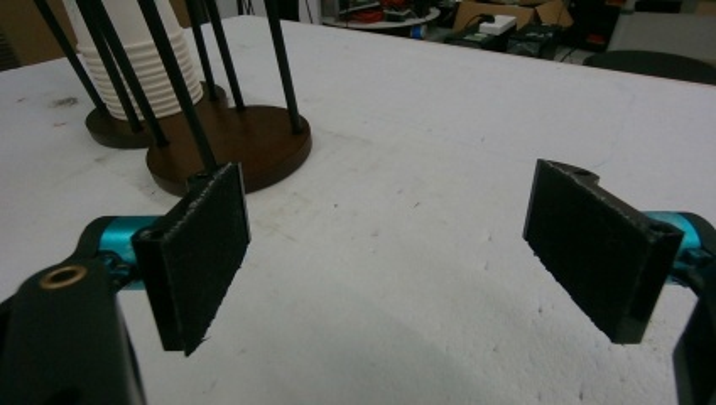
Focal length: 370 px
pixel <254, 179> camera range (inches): 8.2
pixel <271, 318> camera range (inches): 5.7
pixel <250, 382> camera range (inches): 5.0
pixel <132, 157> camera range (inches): 9.8
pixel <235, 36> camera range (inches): 18.9
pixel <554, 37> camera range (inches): 57.7
